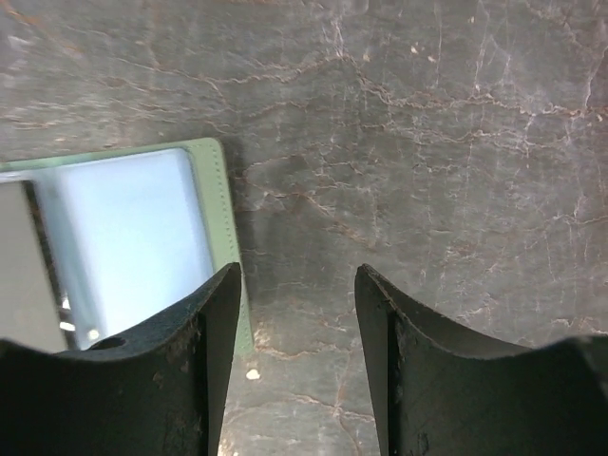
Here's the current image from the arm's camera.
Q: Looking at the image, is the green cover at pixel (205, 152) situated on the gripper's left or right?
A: Left
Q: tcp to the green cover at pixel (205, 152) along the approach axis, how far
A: 5.8 cm
